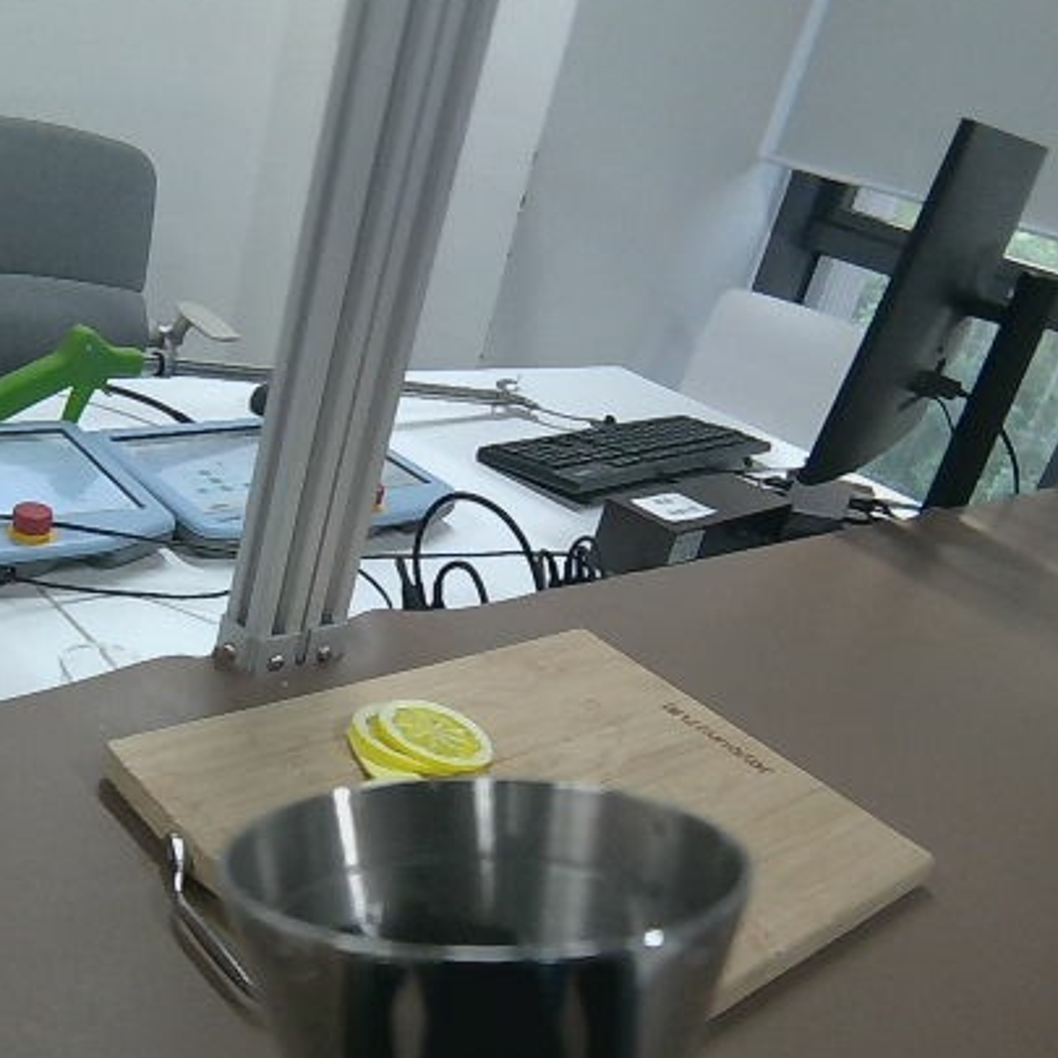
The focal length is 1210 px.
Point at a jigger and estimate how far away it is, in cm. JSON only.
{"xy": [484, 960], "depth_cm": 21.2}
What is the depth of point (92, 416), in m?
1.165
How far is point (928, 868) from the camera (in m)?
0.590
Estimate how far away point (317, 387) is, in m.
0.570
